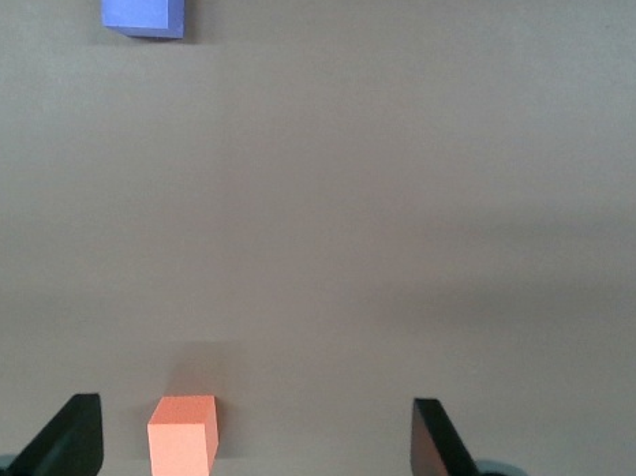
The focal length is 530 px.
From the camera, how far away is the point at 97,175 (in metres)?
0.543

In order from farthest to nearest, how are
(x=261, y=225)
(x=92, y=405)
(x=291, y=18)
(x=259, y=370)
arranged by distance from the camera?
(x=259, y=370)
(x=261, y=225)
(x=291, y=18)
(x=92, y=405)

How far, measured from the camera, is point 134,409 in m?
0.606

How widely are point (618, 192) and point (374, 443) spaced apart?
0.386 metres

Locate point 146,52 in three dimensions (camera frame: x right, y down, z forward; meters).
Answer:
(-0.173, -0.187, 0.516)

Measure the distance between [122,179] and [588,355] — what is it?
54.7cm

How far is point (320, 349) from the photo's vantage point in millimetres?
595

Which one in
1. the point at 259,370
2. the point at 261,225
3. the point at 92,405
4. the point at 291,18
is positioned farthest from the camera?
the point at 259,370

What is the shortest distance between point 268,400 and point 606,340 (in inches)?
15.14

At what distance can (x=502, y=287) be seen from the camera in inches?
22.99

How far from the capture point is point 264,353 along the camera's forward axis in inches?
23.40

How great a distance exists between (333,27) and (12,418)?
565 millimetres

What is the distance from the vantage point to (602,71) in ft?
1.753

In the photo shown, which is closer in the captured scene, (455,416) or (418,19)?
(418,19)

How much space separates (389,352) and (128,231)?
0.315m

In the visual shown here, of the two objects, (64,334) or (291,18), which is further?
(64,334)

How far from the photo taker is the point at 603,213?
0.568 m

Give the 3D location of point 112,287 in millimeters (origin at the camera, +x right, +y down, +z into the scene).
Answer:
(-225, 54, 571)

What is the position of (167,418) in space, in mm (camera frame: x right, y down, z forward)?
(-161, 192, 563)

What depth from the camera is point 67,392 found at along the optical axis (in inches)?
23.56

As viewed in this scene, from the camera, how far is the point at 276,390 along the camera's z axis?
605 mm

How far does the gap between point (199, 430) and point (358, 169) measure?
0.317 m
